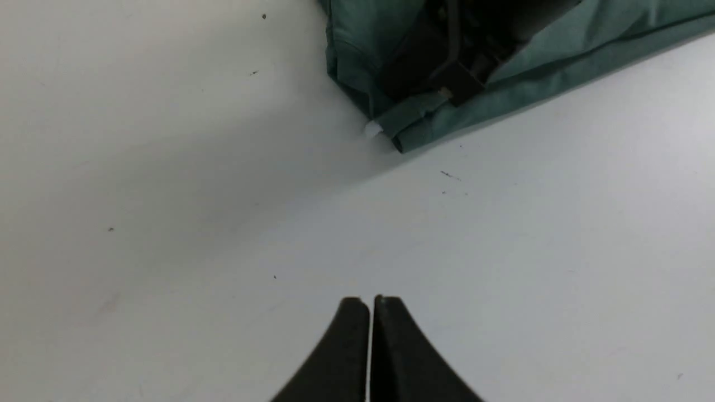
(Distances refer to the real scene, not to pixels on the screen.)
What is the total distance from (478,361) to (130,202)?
9.61 inches

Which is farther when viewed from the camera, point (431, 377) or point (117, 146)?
point (117, 146)

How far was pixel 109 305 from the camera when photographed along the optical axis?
0.316 m

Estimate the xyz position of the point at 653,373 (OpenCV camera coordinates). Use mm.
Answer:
(169, 96, 292)

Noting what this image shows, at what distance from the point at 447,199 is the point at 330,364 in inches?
9.97

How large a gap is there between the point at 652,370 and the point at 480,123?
0.182m

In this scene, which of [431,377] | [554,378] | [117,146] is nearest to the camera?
[431,377]

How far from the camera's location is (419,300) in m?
0.310

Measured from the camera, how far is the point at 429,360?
0.086 m

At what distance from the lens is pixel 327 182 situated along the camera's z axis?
13.18 inches

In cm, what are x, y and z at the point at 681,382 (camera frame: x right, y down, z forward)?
(18.4, 10.0, 29.0)

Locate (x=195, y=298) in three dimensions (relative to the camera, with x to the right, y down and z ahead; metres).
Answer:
(-0.103, 0.057, 0.315)

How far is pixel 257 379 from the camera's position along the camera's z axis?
0.299m

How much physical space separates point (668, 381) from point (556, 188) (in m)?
0.129

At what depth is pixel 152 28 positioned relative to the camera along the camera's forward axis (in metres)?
0.377

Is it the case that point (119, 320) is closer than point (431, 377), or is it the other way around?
point (431, 377)

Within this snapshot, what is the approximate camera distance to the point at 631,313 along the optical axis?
30.3 centimetres

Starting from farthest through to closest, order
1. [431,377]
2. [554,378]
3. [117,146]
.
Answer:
[117,146] → [554,378] → [431,377]

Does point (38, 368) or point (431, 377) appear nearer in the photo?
point (431, 377)

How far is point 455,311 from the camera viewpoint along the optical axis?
30.7 centimetres

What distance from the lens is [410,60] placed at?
27.7 cm

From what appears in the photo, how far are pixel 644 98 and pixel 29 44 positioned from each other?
0.444 metres

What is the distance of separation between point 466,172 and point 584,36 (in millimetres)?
114
